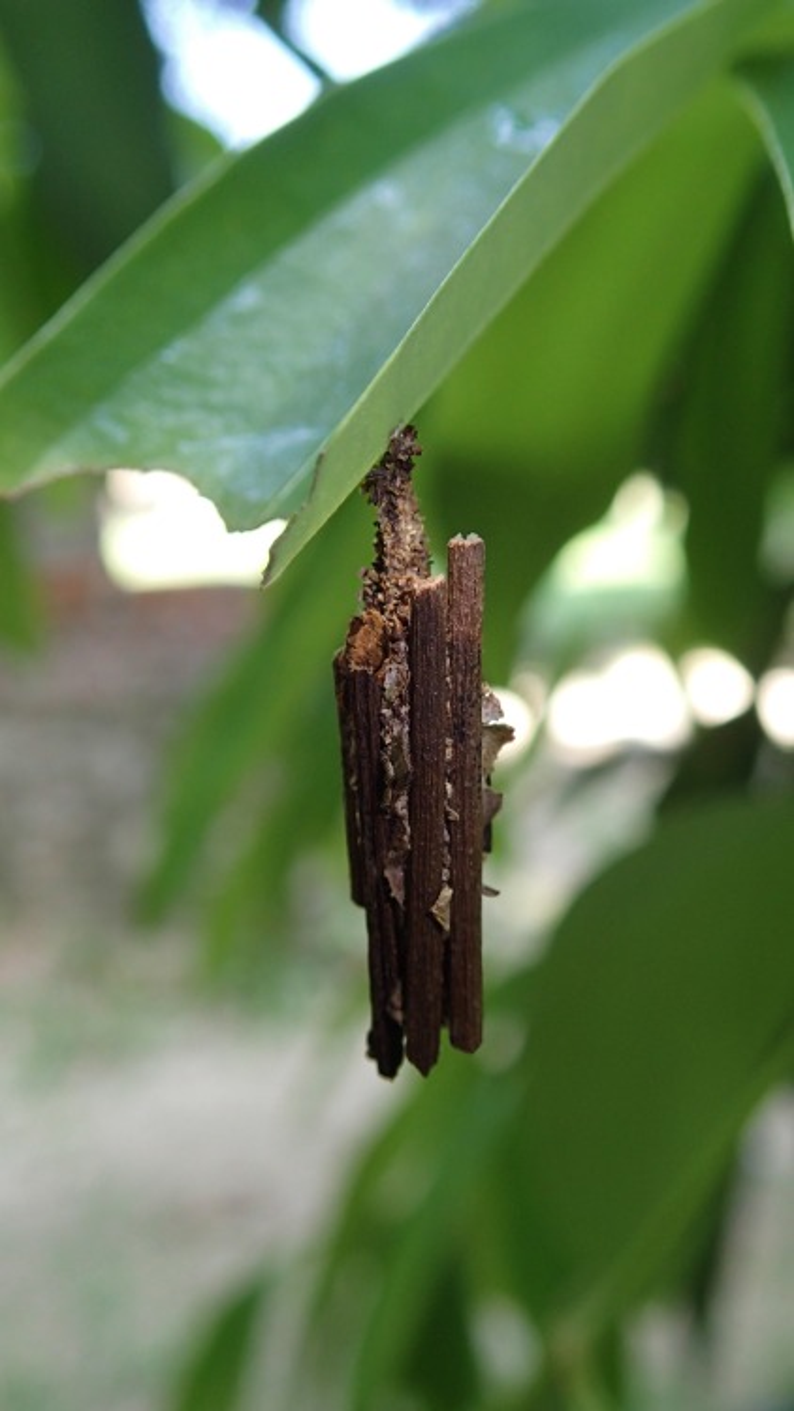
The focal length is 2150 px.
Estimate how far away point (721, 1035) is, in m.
0.180
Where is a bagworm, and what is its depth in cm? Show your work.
Position in the image: (418, 777)
Opposite edges: (407, 428), (424, 1071)
Size in the image = sqrt((424 - 407)^2 + (1071 - 428)^2) = 643 px
True size ≈ 3.3 cm
Distance = focal length * true size / size in the image = 2150 * 3.3 / 643 = 11.0 cm
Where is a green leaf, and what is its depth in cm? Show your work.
Position in the image: (567, 371)
Opposite edges: (488, 665), (730, 89)
Size in the image = sqrt((730 - 488)^2 + (665 - 89)^2) = 625 px
True size ≈ 5.0 cm
Distance = focal length * true size / size in the image = 2150 * 5.0 / 625 = 17.2 cm
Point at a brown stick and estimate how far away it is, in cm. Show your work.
Position in the image: (463, 783)
Opposite edges: (463, 539), (467, 1050)
Size in the image = sqrt((467 - 463)^2 + (1050 - 539)^2) = 511 px
True size ≈ 2.7 cm
Distance = focal length * true size / size in the image = 2150 * 2.7 / 511 = 11.4 cm
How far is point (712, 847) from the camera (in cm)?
18.4
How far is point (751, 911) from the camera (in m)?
0.179
